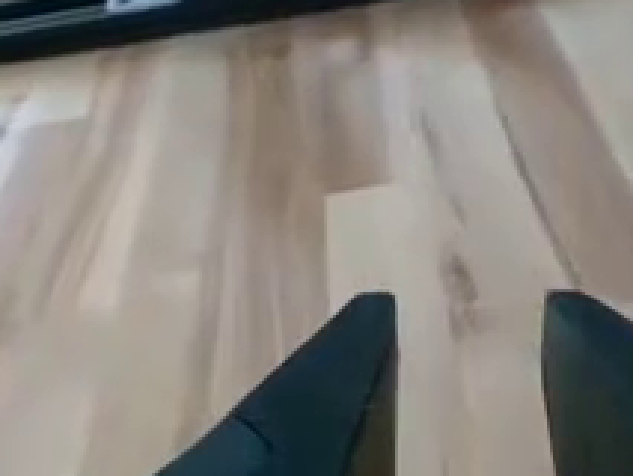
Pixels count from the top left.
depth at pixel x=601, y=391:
8.1 cm
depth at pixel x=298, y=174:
45.8 cm
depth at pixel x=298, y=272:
40.0 cm
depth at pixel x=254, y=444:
7.1 cm
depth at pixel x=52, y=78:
58.7 cm
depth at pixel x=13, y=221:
46.9 cm
